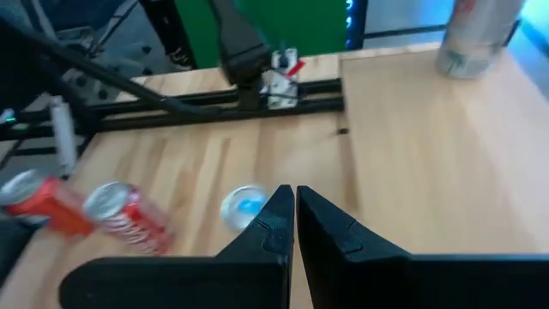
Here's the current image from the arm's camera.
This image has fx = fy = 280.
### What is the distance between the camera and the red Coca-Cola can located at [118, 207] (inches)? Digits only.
12.7

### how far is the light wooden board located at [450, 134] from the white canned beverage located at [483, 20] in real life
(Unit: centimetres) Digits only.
11.1

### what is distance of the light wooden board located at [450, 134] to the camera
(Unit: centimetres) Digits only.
27.4

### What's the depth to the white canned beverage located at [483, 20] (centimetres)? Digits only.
26.4

